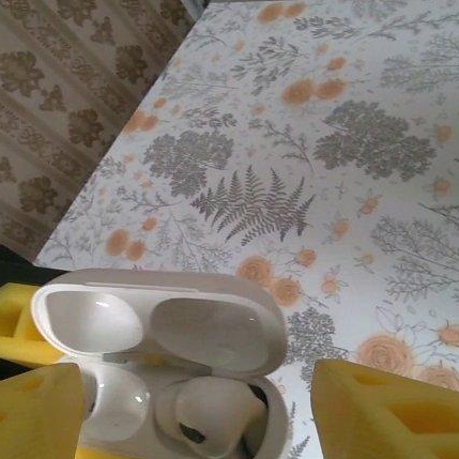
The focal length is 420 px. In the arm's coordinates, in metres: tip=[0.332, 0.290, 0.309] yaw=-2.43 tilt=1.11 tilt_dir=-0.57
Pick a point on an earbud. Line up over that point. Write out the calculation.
Earbud: at (216, 414)
Going straight down, the gripper lands at: (197, 380)
Gap right in the picture: about 0.006 m
Gap up in the picture: about -0.008 m
Picture right, in the arm's axes = (cos(yaw), sin(yaw)) = (cos(-2.43), sin(-2.43)) = (-0.757, -0.653)
Picture up, in the arm's axes = (-sin(yaw), cos(yaw)) = (0.653, -0.757)
Move = gap right * picture right + gap up * picture up = 0.006 * (-0.757, -0.653) + (-0.008) * (0.653, -0.757) = (-0.010, 0.002) m
New position = tip + move = (0.332, 0.290) + (-0.010, 0.002) = (0.322, 0.292) m
Length of the move = sqrt((-0.010)^2 + 0.002^2) = 0.010 m
Already lined up (within 0.02 m)? 0.010 < 0.02, so yes
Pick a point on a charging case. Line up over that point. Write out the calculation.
Charging case: at (193, 323)
Going straight down, the gripper lands at: (197, 380)
Gap right in the picture: about 0.006 m
Gap up in the picture: about 0.009 m
Picture right, in the arm's axes = (cos(yaw), sin(yaw)) = (cos(-2.43), sin(-2.43)) = (-0.757, -0.653)
Picture up, in the arm's axes = (-sin(yaw), cos(yaw)) = (0.653, -0.757)
Move = gap right * picture right + gap up * picture up = 0.006 * (-0.757, -0.653) + 0.009 * (0.653, -0.757) = (0.001, -0.011) m
New position = tip + move = (0.332, 0.290) + (0.001, -0.011) = (0.333, 0.279) m
Length of the move = sqrt(0.001^2 + (-0.011)^2) = 0.011 m
Already lined up (within 0.02 m)? 0.011 < 0.02, so yes
